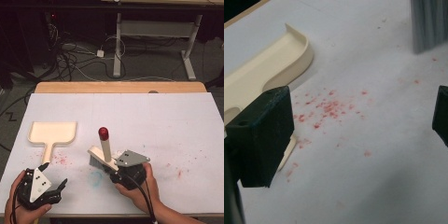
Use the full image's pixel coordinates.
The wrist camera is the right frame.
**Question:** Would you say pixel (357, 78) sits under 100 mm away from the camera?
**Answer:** no

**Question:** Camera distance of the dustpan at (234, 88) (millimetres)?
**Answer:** Depth: 256 mm.

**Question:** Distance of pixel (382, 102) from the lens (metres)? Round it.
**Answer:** It's about 0.17 m away.

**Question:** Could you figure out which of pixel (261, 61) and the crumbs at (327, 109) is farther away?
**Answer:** My answer is pixel (261, 61).

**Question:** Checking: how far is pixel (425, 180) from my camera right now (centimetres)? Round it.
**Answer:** 12 cm from the camera.

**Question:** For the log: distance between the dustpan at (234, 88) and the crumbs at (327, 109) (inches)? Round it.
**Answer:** approx 5 in

